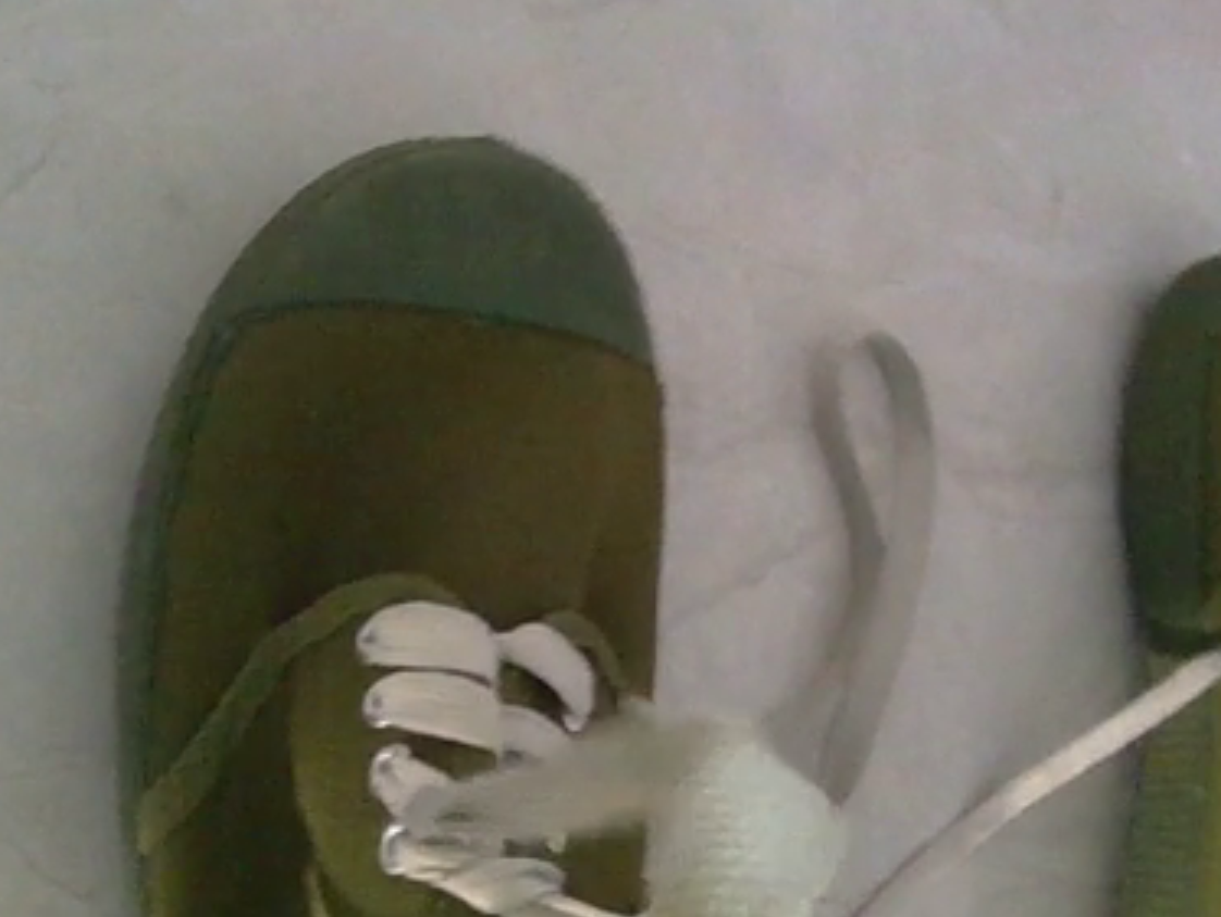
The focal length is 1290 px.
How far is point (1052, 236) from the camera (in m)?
0.41
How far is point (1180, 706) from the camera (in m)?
0.38
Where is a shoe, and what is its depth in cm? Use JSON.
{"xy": [393, 582], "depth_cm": 20.7}
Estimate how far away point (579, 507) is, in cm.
23.6
